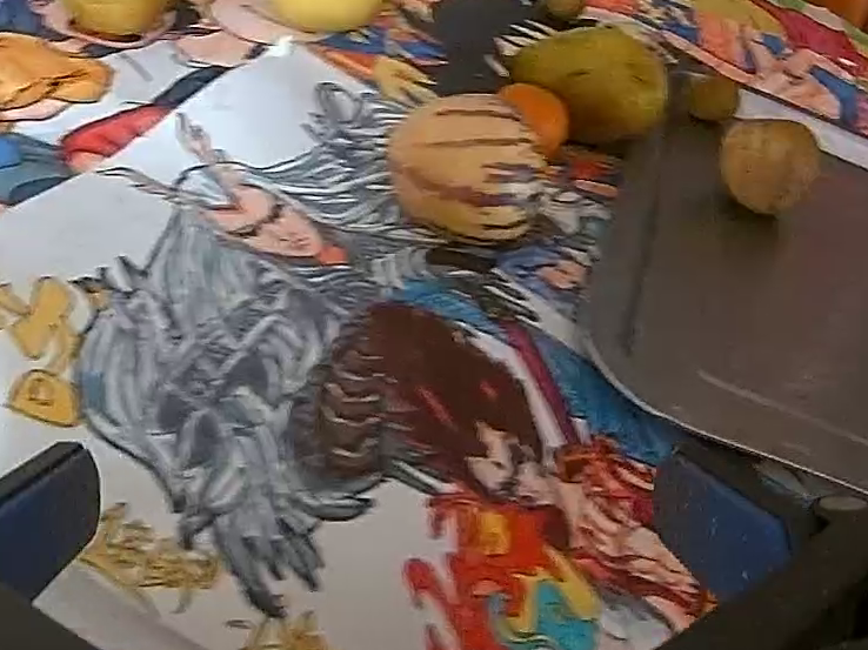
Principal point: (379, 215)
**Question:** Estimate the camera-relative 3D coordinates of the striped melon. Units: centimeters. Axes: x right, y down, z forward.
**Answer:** [2.7, -2.5, 27.1]

